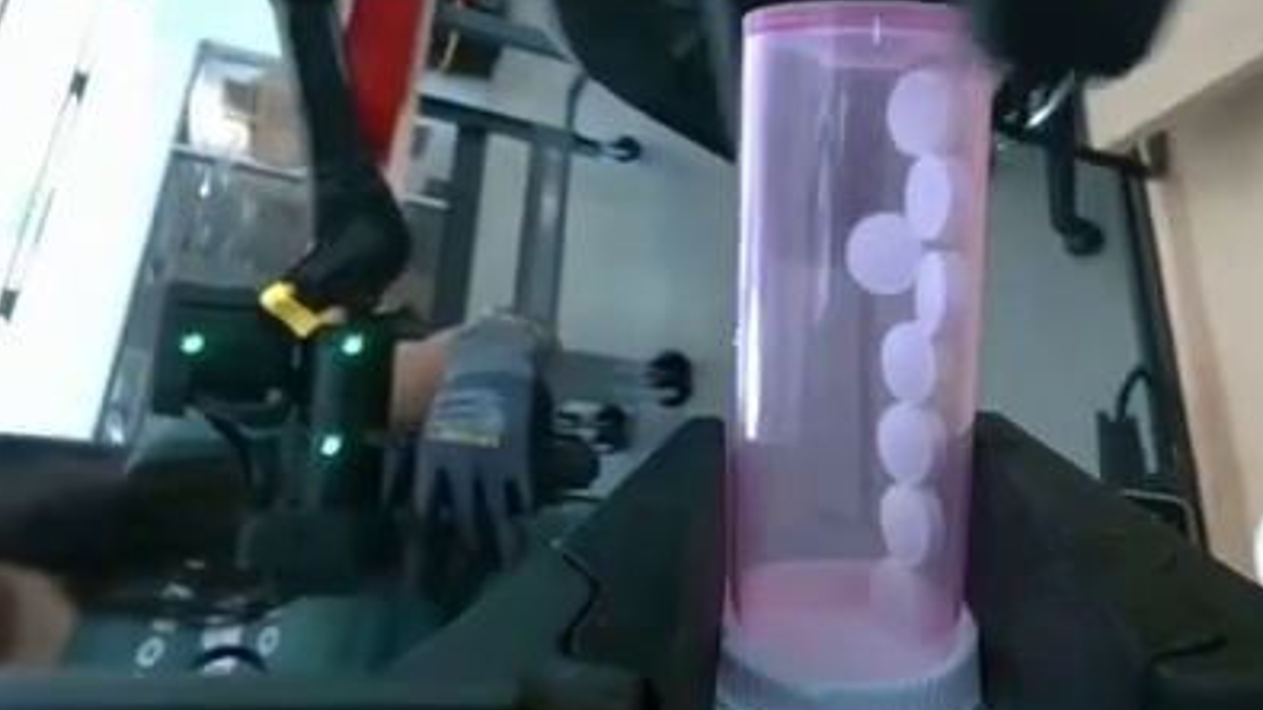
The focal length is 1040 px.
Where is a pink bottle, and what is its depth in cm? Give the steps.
Location: (848, 676)
Edge pixels: (738, 373), (978, 379)
Size in pixels = sqrt((978 - 738)**2 + (379 - 373)**2) = 240 px
Real size ~ 2.1 cm
Distance = focal length * real size / size in pixels = 1040 * 2.1 / 240 = 9.1 cm
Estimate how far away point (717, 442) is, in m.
0.099
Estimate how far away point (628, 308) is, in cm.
381.4
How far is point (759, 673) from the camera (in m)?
0.087
